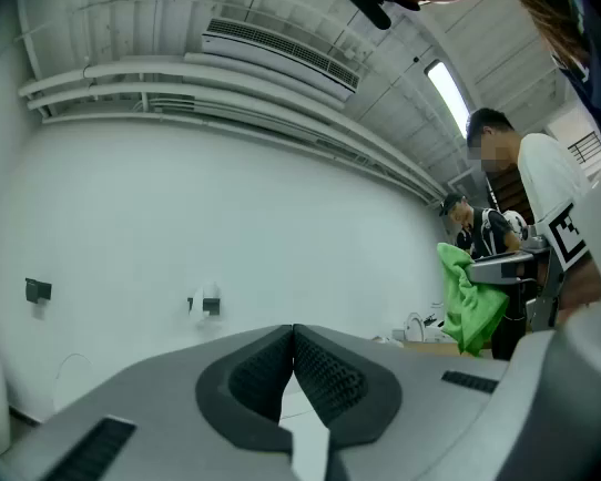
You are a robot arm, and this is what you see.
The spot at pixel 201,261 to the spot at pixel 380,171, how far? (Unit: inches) 120.0 inches
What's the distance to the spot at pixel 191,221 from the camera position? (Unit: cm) 111.7 centimetres
